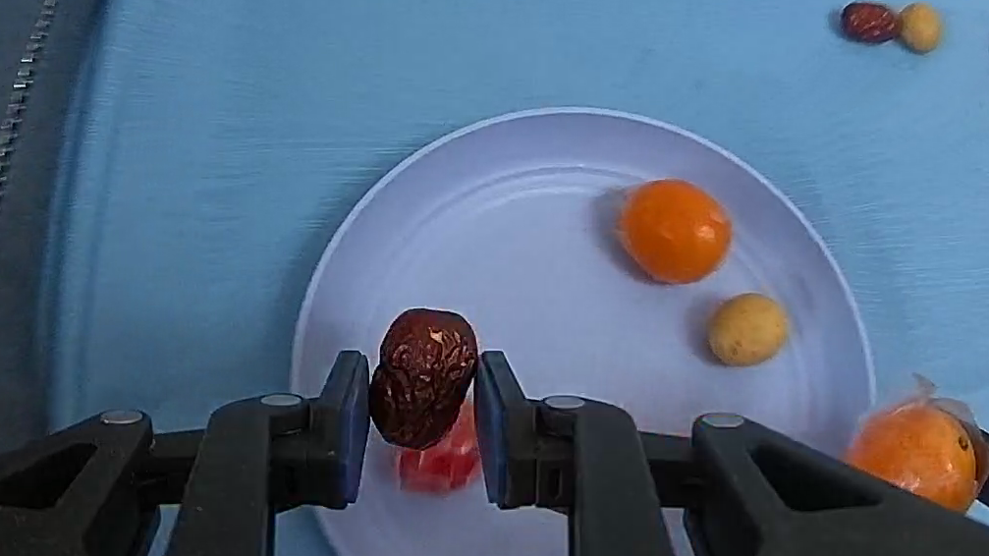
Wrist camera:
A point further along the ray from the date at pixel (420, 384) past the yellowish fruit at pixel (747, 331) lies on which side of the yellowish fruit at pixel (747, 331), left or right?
Right

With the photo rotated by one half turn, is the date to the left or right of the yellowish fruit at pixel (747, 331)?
Right

